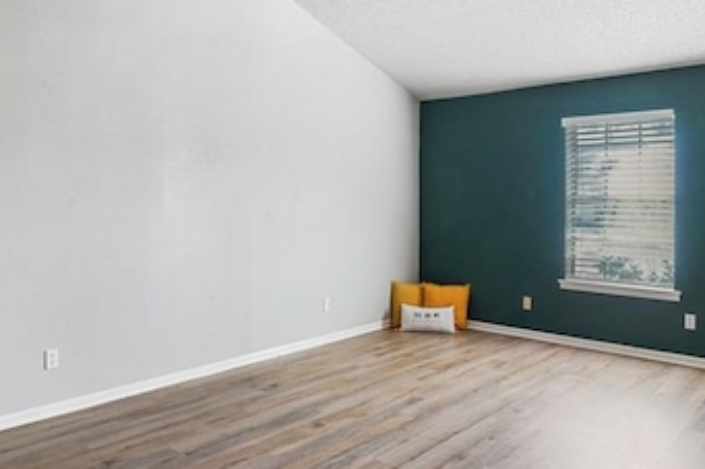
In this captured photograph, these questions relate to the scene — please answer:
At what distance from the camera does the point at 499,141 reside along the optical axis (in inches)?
233

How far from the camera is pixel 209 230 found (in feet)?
14.4

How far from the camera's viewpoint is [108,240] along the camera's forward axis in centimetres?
376

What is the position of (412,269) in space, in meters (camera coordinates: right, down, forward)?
(0.65, 0.37, 6.56)

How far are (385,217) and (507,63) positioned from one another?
1.92 m

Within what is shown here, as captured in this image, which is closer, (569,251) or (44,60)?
(44,60)

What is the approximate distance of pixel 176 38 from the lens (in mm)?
4092

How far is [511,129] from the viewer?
5.83 m

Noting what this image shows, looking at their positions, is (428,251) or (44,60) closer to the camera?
(44,60)

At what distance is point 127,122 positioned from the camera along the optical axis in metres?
3.83

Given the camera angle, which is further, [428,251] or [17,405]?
[428,251]

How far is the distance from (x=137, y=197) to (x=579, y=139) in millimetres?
3879

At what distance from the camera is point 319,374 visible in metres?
4.44

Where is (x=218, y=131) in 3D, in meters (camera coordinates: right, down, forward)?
(-1.02, -0.78, 4.40)

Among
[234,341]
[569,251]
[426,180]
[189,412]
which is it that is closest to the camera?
[189,412]

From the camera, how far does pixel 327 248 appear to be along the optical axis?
5.43 meters

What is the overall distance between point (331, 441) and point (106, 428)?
1275 mm

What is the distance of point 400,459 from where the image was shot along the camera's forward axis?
119 inches

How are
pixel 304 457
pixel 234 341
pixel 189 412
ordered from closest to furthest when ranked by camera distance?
pixel 304 457
pixel 189 412
pixel 234 341

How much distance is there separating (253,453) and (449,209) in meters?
3.88

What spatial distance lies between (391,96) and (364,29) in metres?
1.09

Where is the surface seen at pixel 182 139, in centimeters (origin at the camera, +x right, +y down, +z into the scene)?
(-121, -68, 417)

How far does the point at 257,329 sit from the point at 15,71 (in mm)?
2541
